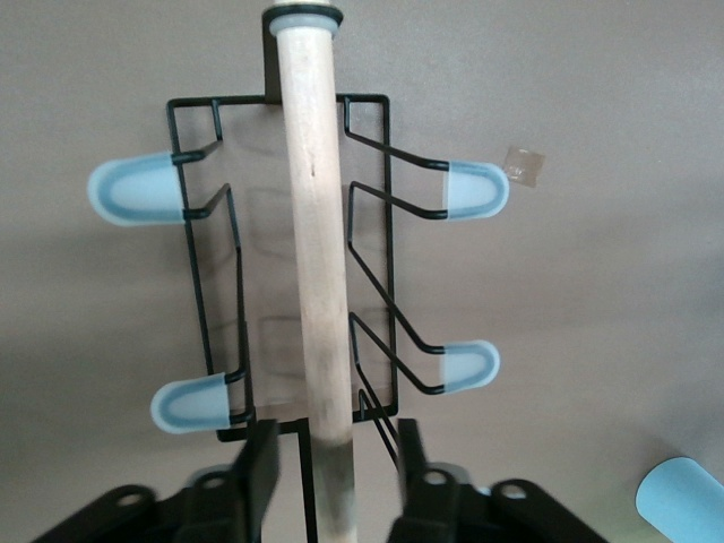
What depth would a depth sensor at the camera report for the blue cup near (683, 498)? A rough figure will do.
=> Depth: 15 inches.
What depth does the camera see the point at (696, 129) at? A rough figure will do.
=> I'd estimate 13 inches.
how far away is the point at (186, 419) from the blue cup near (683, 498)
A rough figure will do.
=> 17 inches
